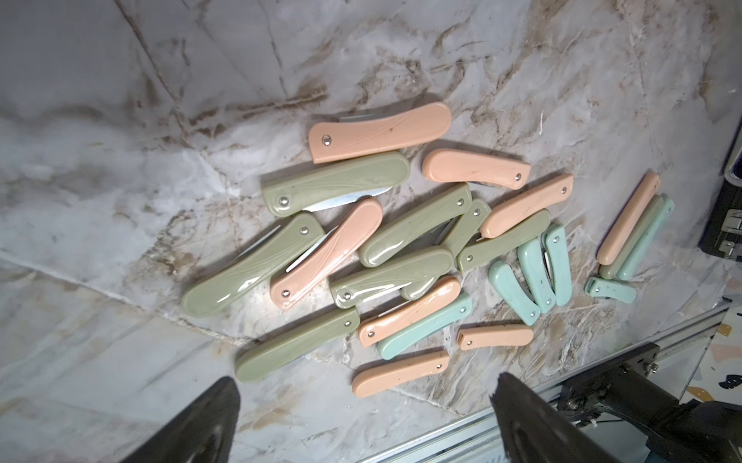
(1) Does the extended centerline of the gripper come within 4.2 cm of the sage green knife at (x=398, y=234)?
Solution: Yes
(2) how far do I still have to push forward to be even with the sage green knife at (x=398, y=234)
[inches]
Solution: ~4.4 in
